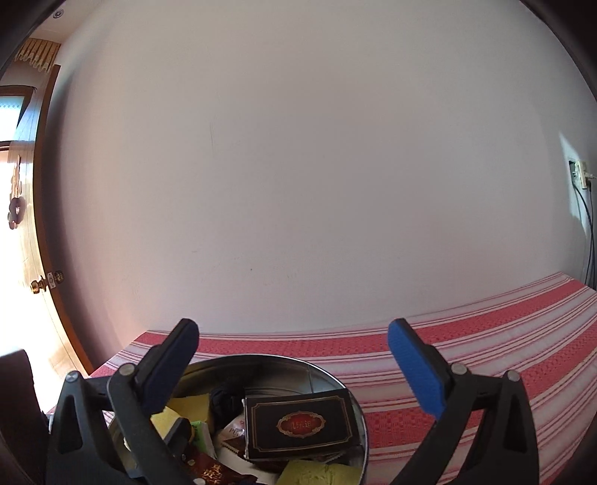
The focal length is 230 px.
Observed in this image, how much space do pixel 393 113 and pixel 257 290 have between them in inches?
16.27

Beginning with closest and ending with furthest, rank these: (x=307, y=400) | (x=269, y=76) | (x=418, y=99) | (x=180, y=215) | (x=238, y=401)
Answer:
(x=307, y=400), (x=238, y=401), (x=418, y=99), (x=269, y=76), (x=180, y=215)

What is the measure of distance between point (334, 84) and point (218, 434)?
21.22 inches

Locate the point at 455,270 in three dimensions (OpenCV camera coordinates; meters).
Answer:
(0.312, 0.031, 0.355)

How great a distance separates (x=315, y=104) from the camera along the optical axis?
0.330m

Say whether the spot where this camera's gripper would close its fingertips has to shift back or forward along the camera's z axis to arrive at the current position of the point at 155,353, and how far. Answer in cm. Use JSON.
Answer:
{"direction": "back", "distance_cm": 5.9}

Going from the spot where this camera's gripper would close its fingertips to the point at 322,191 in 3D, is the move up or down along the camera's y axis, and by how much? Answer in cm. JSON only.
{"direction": "up", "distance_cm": 14.2}

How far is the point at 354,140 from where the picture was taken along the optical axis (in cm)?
33.6

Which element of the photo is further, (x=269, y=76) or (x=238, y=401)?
(x=269, y=76)

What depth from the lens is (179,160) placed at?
39.7 centimetres

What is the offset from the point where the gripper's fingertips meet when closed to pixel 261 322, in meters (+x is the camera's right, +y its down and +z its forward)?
(-0.064, 0.103, 0.321)

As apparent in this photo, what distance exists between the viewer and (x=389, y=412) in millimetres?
202

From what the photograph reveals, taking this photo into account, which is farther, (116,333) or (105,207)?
(116,333)

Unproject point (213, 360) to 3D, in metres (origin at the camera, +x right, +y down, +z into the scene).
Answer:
(-0.103, 0.139, 0.265)

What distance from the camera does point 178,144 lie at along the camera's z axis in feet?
1.278

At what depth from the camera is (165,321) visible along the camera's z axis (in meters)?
0.506

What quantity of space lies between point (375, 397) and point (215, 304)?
14.15 inches

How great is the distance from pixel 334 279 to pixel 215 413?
290 mm

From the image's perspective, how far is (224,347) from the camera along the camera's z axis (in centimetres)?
41.7

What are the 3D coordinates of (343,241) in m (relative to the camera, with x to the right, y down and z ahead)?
(0.088, -0.022, 0.381)

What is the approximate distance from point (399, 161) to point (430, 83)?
0.190m

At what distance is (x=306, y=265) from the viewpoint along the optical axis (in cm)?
40.3

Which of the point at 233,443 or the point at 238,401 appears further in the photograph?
the point at 238,401

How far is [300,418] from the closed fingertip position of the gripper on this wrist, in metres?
0.095

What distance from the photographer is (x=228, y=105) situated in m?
0.354

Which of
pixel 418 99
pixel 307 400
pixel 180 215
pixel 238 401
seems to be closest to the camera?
pixel 307 400

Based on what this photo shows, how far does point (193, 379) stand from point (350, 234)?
33.0 centimetres
